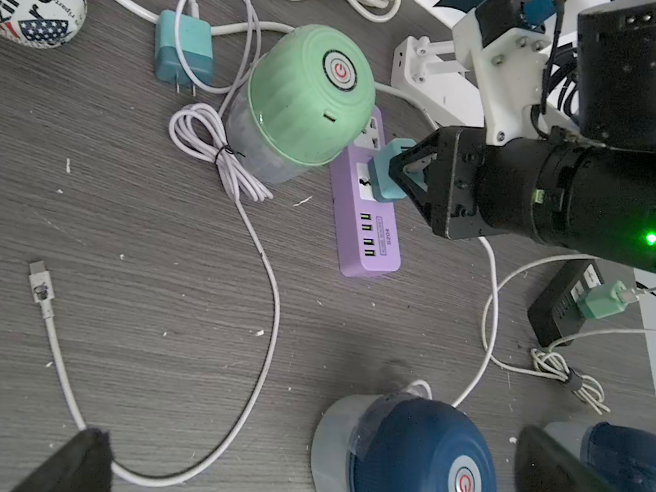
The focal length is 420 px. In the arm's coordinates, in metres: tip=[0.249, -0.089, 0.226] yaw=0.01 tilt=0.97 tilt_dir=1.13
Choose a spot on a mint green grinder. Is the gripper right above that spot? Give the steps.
Mint green grinder: at (305, 99)
Going straight down, the gripper lands at: (120, 414)
Error right in the image ~ 0.066 m
Error up in the image ~ 0.177 m
Image right, in the arm's axes = (cos(yaw), sin(yaw)) = (cos(0.01), sin(0.01)) = (1.000, 0.010)
Image up, in the arm's axes = (-sin(yaw), cos(yaw)) = (-0.010, 1.000)
Move = error right * image right + error up * image up = 0.066 * (1.000, 0.010) + 0.177 * (-0.010, 1.000) = (0.064, 0.178) m
Target = tip + move = (0.249, -0.089) + (0.064, 0.178) = (0.313, 0.089) m
Length of the move = sqrt(0.064**2 + 0.178**2) = 0.189 m
Lined up (within 0.02 m)? 0.189 >= 0.02, so no
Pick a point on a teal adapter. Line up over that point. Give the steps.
Teal adapter: at (194, 28)
Going straight down, the gripper lands at: (120, 414)
Error right in the image ~ 0.011 m
Error up in the image ~ 0.266 m
Image right, in the arm's axes = (cos(yaw), sin(yaw)) = (cos(0.01), sin(0.01)) = (1.000, 0.010)
Image up, in the arm's axes = (-sin(yaw), cos(yaw)) = (-0.010, 1.000)
Move = error right * image right + error up * image up = 0.011 * (1.000, 0.010) + 0.266 * (-0.010, 1.000) = (0.008, 0.266) m
Target = tip + move = (0.249, -0.089) + (0.008, 0.266) = (0.257, 0.177) m
Length of the move = sqrt(0.008**2 + 0.266**2) = 0.266 m
Lined up before the move (within 0.02 m)? 0.266 >= 0.02, so no
